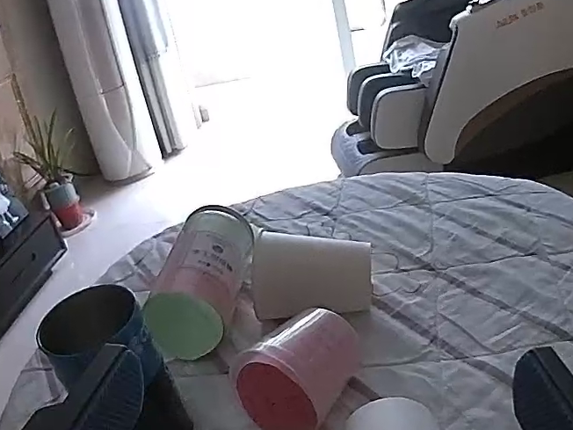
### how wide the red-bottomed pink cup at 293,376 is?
0.055 metres

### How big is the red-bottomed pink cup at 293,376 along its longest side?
0.084 metres

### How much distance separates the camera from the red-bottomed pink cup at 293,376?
0.291 metres

